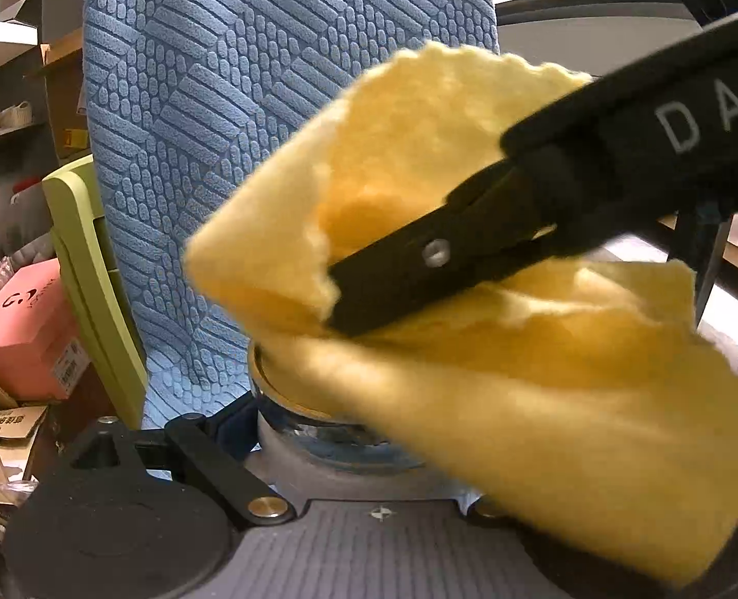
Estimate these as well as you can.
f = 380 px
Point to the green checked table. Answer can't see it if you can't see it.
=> can't see it
Compare the depth of the point at (502, 83) and the point at (177, 182); which is closer to the camera? Reply in plain English.
=> The point at (502, 83) is closest.
Which lies at the greater depth: the green chair or the point at (503, 93)? Reply in plain English. Answer can't see it if you can't see it.
=> I think the green chair.
Checking: how far is the point at (436, 175) from my camera right now (cm)? Reply in plain English.
=> That's 9.2 cm.
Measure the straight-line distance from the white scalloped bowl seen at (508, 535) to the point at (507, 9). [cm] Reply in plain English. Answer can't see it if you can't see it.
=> can't see it
Locate a blue textured fabric and estimate the distance from the camera (cm). Answer can't see it if you can't see it.
=> (241, 129), 24.4 cm
